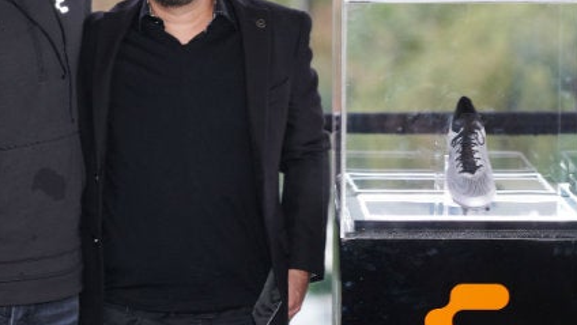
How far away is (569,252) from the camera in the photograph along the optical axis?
2421mm

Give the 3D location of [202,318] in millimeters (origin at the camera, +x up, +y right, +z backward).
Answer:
(-253, -140, -2363)

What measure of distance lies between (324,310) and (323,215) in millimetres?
574

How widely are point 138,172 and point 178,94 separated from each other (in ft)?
0.46

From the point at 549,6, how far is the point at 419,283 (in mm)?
561

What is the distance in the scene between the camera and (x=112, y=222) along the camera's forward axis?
2363 millimetres

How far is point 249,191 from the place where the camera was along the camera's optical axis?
237 centimetres

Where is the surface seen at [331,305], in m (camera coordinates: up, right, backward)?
(-0.27, 0.08, -2.76)

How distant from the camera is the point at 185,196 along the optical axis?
2335 mm

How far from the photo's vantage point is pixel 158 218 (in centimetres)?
234

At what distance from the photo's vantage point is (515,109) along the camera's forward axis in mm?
2664

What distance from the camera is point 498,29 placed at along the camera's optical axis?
2.38 m

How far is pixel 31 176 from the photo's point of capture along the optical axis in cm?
234

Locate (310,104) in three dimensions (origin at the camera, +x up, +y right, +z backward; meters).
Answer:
(0.10, 0.04, -2.44)

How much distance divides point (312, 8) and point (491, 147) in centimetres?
2060

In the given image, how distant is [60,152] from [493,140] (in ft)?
2.56

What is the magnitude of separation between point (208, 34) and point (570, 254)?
697mm

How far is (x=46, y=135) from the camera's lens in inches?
92.5
